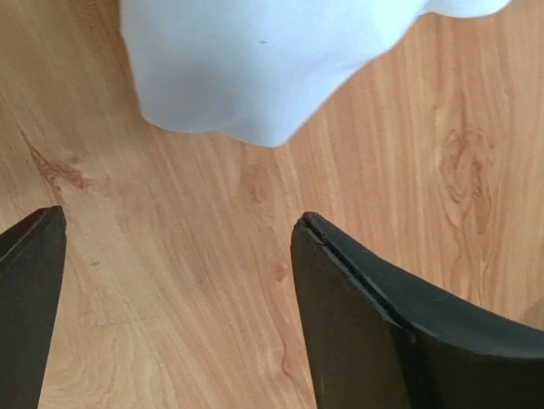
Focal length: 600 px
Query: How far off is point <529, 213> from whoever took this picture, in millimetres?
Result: 357 millimeters.
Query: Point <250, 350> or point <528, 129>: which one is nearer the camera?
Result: Point <250, 350>.
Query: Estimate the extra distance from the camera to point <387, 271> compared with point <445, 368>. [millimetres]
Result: 39 millimeters.
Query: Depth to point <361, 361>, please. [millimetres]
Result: 98 millimeters.
